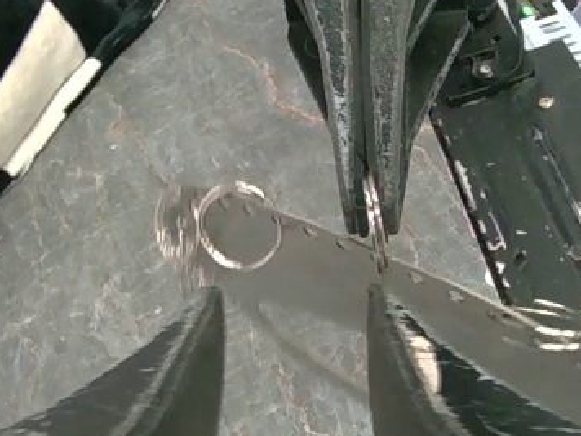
Can you tell how far the spot at 54,69 is from the camera, in millimetres? Digits only.
655
Judging by depth only, is the spot at 412,137 nearer to the viewer than the spot at 542,195?
Yes.
What is the depth value of the spot at 170,38, in millimetres? Digits only.
703
Nearer to camera: the spot at 573,221, or the spot at 82,218?
spot at 573,221
What's the range from the camera to the spot at 294,433, in millimetres? Digits only.
414
Find the distance between the spot at 542,195 and the spot at 82,218. (Unit: millimetres) Digits only.
358
How far is the spot at 170,38 to the spot at 412,137, in millimetres? Digits only.
573
